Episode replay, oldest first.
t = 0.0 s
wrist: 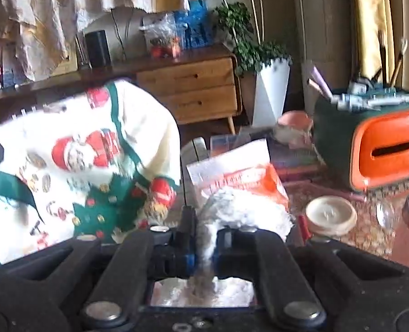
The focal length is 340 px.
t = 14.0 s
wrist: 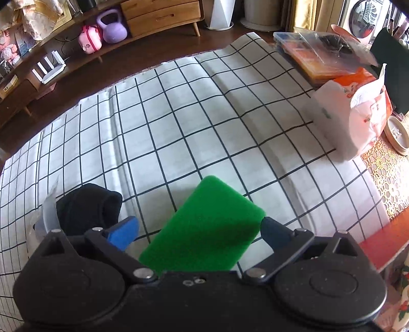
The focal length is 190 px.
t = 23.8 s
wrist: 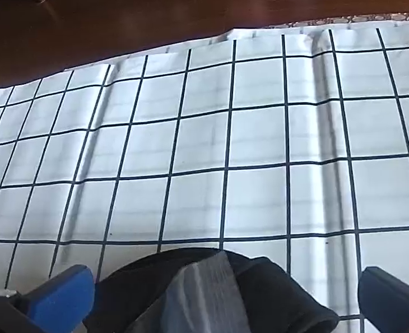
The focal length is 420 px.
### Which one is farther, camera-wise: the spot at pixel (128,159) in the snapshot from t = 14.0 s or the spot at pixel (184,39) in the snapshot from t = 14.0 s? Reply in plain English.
Between the spot at pixel (128,159) in the snapshot from t = 14.0 s and the spot at pixel (184,39) in the snapshot from t = 14.0 s, the object deeper in the scene is the spot at pixel (184,39) in the snapshot from t = 14.0 s.

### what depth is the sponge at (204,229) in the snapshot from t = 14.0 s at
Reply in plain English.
The scene depth at the sponge at (204,229) in the snapshot from t = 14.0 s is 0.4 feet.

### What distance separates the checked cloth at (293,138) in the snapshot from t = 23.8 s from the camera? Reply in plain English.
The camera is separated from the checked cloth at (293,138) in the snapshot from t = 23.8 s by 0.8 feet.

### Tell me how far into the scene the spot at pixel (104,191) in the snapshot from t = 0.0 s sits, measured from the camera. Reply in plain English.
Looking through the camera, the spot at pixel (104,191) in the snapshot from t = 0.0 s is about 0.7 feet away.

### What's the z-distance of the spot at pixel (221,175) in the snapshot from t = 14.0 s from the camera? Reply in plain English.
Looking through the camera, the spot at pixel (221,175) in the snapshot from t = 14.0 s is about 0.7 feet away.

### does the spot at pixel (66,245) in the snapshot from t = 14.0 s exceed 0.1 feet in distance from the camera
Yes.

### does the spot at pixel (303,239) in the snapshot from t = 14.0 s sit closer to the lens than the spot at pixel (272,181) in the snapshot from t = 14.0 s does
Yes.

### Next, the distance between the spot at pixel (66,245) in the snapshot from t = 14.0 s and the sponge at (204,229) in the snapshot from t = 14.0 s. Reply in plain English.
The actual distance between the spot at pixel (66,245) in the snapshot from t = 14.0 s and the sponge at (204,229) in the snapshot from t = 14.0 s is close to 0.3 feet.

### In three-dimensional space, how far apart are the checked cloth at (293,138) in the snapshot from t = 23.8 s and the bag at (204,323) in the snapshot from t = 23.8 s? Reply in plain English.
The estimated distance from the bag at (204,323) in the snapshot from t = 23.8 s to the checked cloth at (293,138) in the snapshot from t = 23.8 s is 0.5 feet.

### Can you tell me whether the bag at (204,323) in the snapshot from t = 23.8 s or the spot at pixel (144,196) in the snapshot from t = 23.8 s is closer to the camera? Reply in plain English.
Between the bag at (204,323) in the snapshot from t = 23.8 s and the spot at pixel (144,196) in the snapshot from t = 23.8 s, the one that comes first in depth is the bag at (204,323) in the snapshot from t = 23.8 s.

